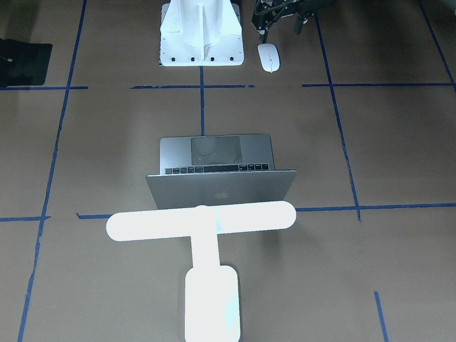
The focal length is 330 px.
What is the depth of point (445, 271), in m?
0.805
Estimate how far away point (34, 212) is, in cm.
81.7
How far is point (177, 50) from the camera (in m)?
1.030
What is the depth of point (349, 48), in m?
1.088
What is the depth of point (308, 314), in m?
0.750
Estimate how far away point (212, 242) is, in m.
0.452
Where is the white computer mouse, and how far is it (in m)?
(269, 54), 1.027 m
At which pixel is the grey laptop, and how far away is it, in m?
(200, 170), 0.872 m
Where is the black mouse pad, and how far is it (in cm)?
(19, 63), 100.2 cm
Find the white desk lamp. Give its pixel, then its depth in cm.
(212, 305), 42.7 cm
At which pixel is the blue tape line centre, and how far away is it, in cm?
(202, 107), 96.5 cm
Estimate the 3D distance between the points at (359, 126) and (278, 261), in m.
0.474
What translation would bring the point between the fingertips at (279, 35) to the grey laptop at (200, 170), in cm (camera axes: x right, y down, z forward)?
-19.3, 31.5, 10.0
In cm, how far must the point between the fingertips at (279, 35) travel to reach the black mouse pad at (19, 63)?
79.2
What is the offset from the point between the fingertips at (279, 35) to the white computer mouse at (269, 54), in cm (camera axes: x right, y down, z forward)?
0.9, -4.9, 25.6
